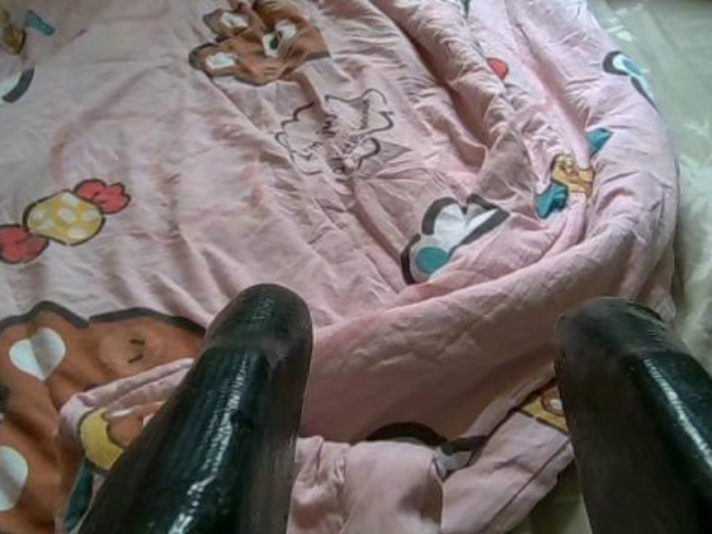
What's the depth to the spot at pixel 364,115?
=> The spot at pixel 364,115 sits about 25.0 inches away.
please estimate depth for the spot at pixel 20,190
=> It's about 21.3 inches away.
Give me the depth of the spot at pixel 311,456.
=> Estimated at 11.7 inches.
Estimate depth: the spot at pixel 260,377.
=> It's roughly 2.8 inches from the lens.
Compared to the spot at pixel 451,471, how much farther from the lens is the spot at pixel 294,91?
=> It's 12.6 inches farther away.
